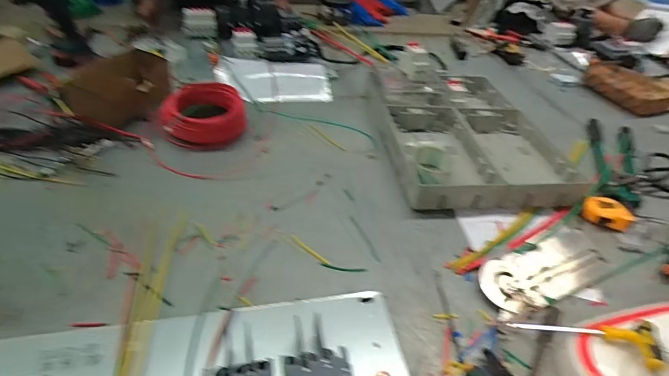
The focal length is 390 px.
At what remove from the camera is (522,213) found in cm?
76.2

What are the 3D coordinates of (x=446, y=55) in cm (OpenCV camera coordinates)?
(38.7, -45.7, 134.9)

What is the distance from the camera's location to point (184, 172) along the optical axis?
78.3cm

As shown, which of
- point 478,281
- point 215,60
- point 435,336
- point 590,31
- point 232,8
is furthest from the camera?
point 590,31

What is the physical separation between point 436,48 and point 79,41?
114.4 centimetres

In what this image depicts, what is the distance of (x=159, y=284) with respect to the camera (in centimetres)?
56.0

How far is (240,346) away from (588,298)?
0.536 metres

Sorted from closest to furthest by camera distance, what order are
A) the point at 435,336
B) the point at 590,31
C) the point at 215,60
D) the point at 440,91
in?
the point at 435,336 < the point at 440,91 < the point at 215,60 < the point at 590,31

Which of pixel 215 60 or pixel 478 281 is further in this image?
pixel 215 60

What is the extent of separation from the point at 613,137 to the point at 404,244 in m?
0.696

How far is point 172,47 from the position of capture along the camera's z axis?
3.947 feet

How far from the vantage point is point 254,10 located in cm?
129.5

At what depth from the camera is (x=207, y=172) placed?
79.2 centimetres

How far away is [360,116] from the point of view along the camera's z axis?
3.401 feet

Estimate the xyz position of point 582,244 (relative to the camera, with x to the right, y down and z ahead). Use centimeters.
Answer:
(43.4, 9.9, 68.4)

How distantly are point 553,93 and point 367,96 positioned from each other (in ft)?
1.914

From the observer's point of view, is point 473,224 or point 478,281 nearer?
point 478,281

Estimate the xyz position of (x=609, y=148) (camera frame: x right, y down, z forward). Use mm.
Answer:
(669, -96, 953)

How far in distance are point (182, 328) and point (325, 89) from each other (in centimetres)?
75.5

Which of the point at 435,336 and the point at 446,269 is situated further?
the point at 446,269

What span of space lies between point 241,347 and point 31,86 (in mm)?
951

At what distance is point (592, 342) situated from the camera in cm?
50.7

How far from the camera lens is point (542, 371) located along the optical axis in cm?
51.8
